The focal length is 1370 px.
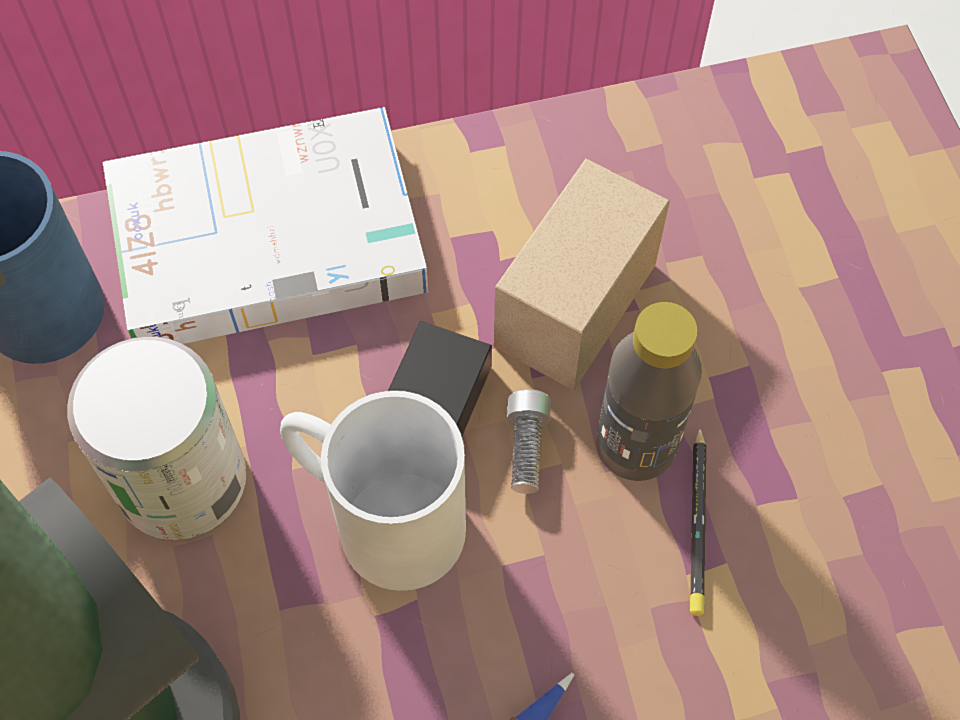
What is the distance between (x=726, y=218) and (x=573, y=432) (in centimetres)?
17.8

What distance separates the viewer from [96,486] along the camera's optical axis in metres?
0.781

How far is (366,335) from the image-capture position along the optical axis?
825mm

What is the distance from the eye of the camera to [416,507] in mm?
772

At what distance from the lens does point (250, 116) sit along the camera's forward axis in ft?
4.298

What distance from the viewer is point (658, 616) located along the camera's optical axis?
0.748 metres

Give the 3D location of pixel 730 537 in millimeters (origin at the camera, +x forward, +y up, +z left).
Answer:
(768, -99, -140)

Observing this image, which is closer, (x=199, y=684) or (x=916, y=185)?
(x=199, y=684)

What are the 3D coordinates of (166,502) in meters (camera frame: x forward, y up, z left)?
(0.712, -0.074, 0.162)

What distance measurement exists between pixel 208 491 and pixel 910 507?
39.0 cm

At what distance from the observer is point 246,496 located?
2.555 feet

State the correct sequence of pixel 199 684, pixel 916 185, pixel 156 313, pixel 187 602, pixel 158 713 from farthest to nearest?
pixel 916 185, pixel 156 313, pixel 187 602, pixel 199 684, pixel 158 713

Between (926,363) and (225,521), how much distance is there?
420 mm

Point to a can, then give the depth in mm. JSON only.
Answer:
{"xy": [158, 437], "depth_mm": 675}

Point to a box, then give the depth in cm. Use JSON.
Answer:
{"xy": [578, 273], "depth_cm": 76.0}

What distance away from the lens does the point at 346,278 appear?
2.660ft

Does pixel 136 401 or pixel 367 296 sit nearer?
pixel 136 401

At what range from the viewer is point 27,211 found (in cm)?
79.6

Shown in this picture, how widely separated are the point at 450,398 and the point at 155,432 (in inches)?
6.83
